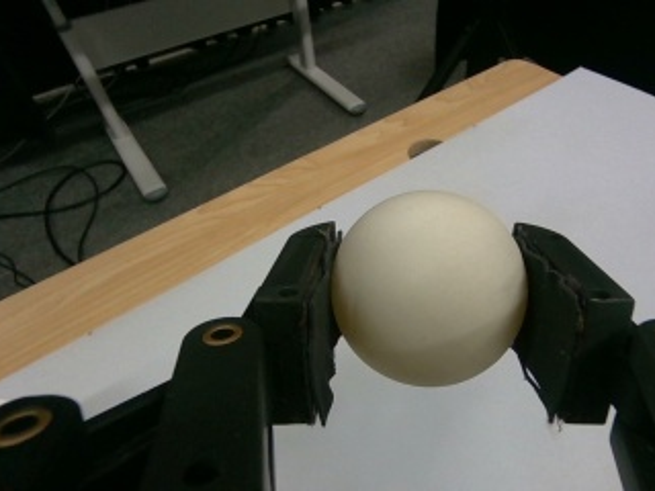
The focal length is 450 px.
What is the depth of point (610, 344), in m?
0.07
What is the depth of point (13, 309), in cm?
35.3
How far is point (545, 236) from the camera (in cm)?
9.8
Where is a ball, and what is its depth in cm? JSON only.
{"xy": [428, 277], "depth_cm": 8.4}
